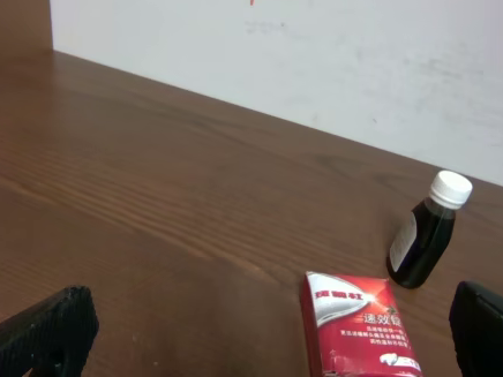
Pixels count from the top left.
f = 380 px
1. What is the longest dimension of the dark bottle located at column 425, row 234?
11.5 cm.
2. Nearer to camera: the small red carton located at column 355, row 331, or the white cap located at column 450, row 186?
The small red carton.
